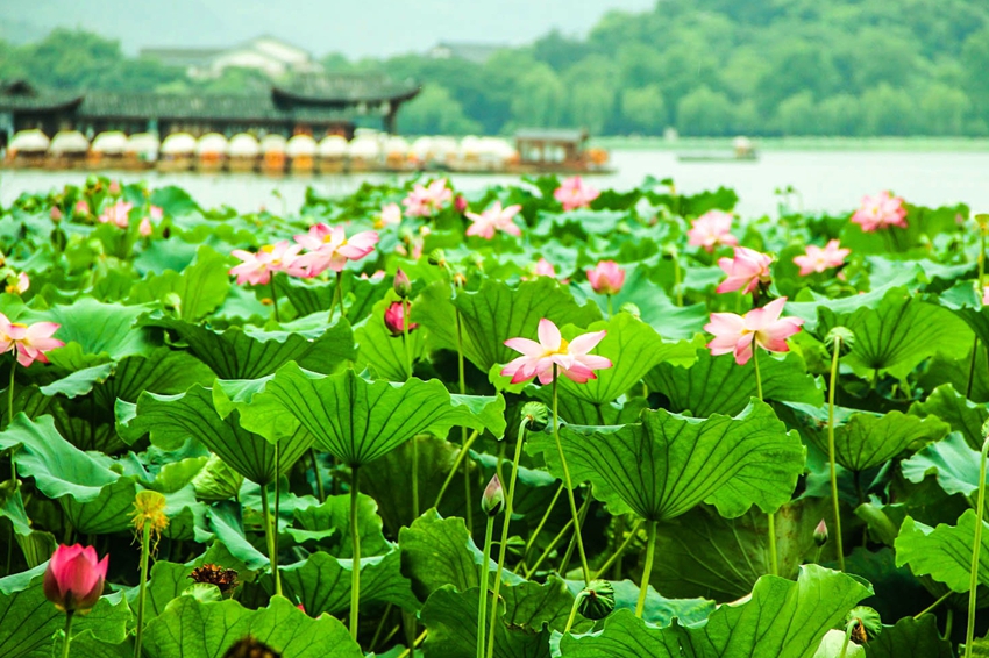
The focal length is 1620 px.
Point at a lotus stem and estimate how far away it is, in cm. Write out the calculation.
Position in the image: (830, 452)
Opposite edges: (834, 338), (841, 571)
Apparent size = sqrt((841 - 834)^2 + (571 - 338)^2) = 233 px
Actual size ≈ 50.6 cm
Depth = focal length * actual size / apparent size = 1620 * 50.6 / 233 = 351.8 cm
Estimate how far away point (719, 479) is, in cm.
328.9
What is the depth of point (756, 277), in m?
4.209
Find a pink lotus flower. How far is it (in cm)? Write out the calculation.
Position in the image: (555, 355)
Opposite edges: (505, 364), (609, 359)
Apparent size = sqrt((609 - 505)^2 + (364 - 359)^2) = 104 px
Actual size ≈ 20.7 cm
Depth = focal length * actual size / apparent size = 1620 * 20.7 / 104 = 322.4 cm
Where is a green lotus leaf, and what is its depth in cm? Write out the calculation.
Position in the image: (682, 463)
Opposite edges: (528, 446), (803, 463)
Apparent size = sqrt((803 - 528)^2 + (463 - 446)^2) = 276 px
Actual size ≈ 55.3 cm
Depth = focal length * actual size / apparent size = 1620 * 55.3 / 276 = 324.6 cm
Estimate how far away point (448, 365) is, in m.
4.207
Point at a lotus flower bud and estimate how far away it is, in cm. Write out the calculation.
Position in the image: (75, 578)
Opposite edges: (63, 610), (87, 546)
Apparent size = sqrt((87 - 63)^2 + (610 - 546)^2) = 68 px
Actual size ≈ 11.1 cm
Depth = focal length * actual size / apparent size = 1620 * 11.1 / 68 = 264.4 cm
